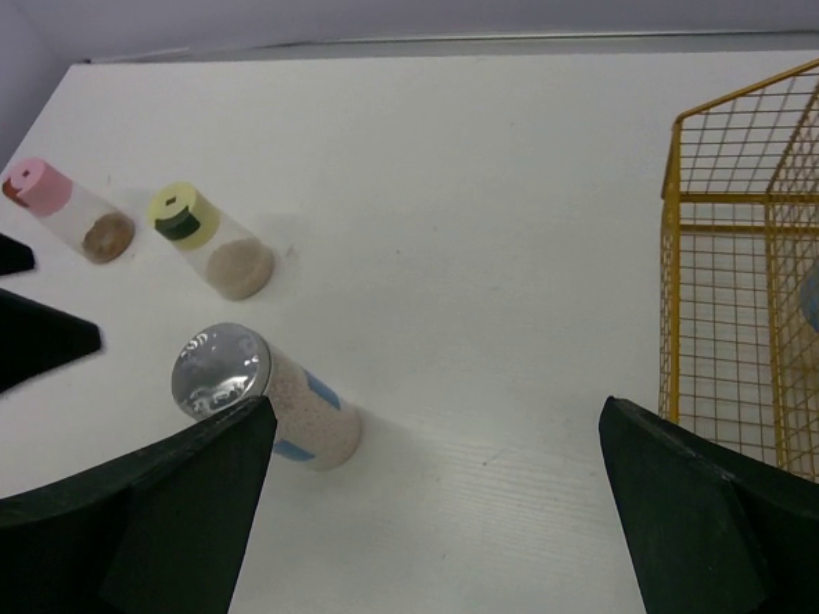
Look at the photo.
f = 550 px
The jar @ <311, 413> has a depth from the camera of 34.9 centimetres.
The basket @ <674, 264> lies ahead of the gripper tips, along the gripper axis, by 13.8 centimetres.
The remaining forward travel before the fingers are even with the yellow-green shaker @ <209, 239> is 26.6 centimetres.
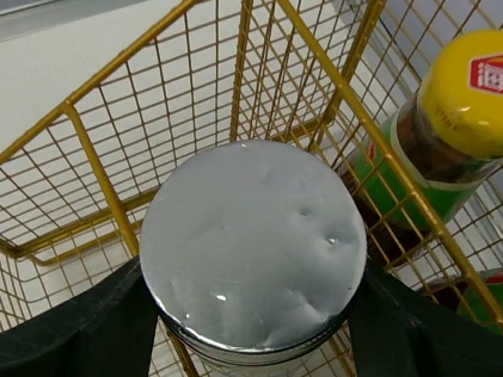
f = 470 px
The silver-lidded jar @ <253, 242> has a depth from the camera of 11.1 centimetres.
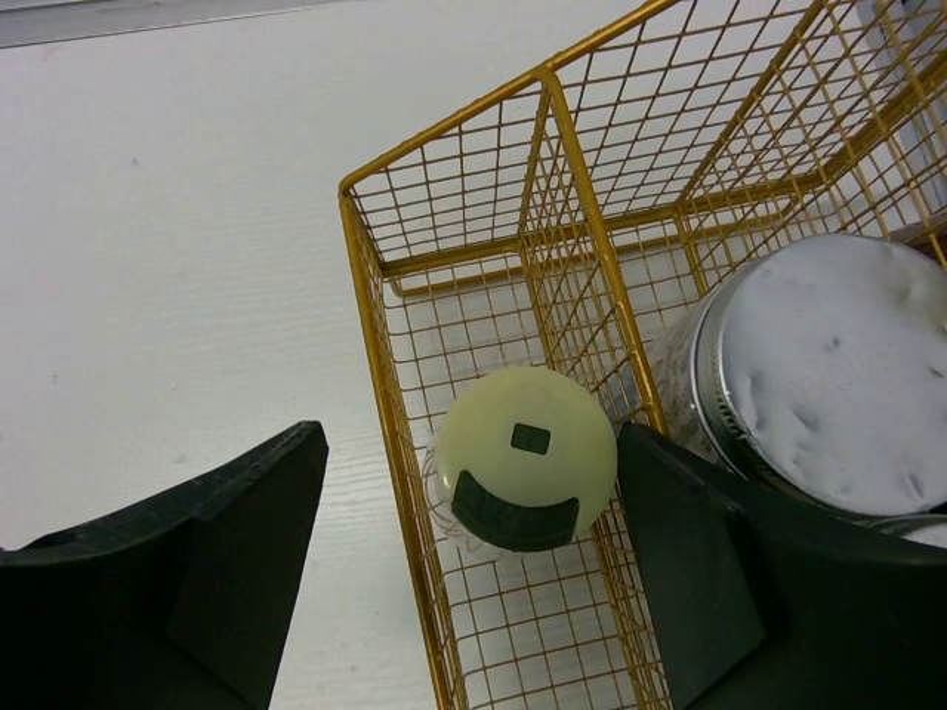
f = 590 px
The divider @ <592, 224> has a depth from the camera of 15.2 centimetres.
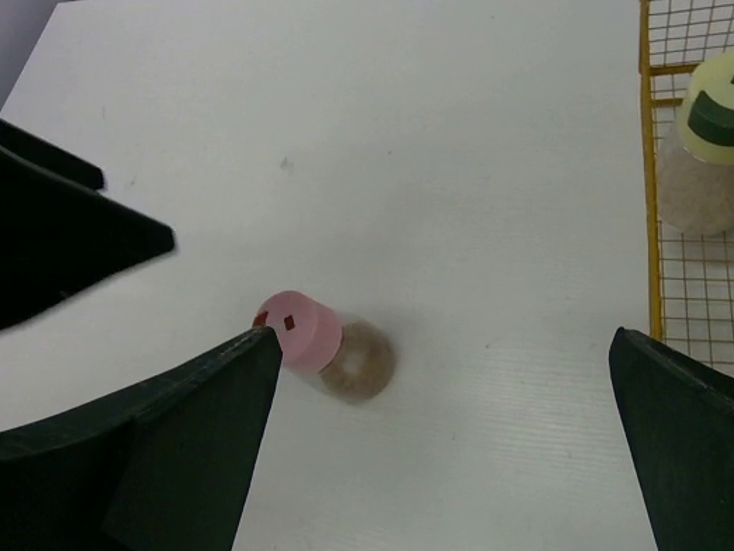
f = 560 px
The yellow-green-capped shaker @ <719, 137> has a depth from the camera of 26.8 centimetres.
